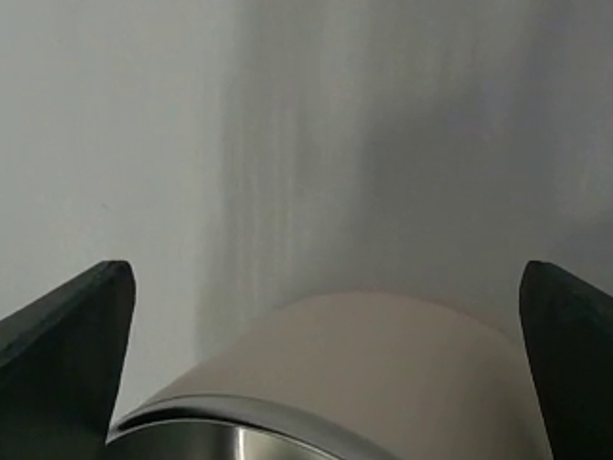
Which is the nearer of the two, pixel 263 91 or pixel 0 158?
pixel 263 91

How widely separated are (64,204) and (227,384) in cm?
9.6

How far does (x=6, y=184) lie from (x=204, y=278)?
7.5cm

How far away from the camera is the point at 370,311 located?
0.170 metres

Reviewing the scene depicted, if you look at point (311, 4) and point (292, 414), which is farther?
point (311, 4)

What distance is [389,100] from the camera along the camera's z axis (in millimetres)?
161

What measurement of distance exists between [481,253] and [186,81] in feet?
0.274

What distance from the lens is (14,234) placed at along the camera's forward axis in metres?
0.236

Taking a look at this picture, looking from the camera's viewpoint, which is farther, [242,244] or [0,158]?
[0,158]

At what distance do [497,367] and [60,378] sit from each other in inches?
3.54

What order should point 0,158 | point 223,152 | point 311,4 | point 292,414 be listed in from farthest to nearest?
point 0,158, point 223,152, point 311,4, point 292,414

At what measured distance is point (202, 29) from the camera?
0.589ft

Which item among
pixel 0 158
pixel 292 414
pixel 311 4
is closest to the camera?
pixel 292 414

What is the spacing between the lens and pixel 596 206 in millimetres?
147

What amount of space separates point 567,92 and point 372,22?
0.143ft

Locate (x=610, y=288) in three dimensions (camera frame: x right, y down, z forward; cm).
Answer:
(6.1, 1.2, 15.0)

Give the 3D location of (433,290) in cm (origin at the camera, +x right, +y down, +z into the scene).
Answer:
(2.9, 1.3, 17.0)

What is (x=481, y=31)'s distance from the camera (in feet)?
0.483

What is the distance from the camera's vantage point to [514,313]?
162 millimetres

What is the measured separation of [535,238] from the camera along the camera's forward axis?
6.09 inches

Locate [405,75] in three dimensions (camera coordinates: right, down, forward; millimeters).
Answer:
(21, -33, 158)

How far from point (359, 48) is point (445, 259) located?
1.97 inches

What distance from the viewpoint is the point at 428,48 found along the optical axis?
154mm
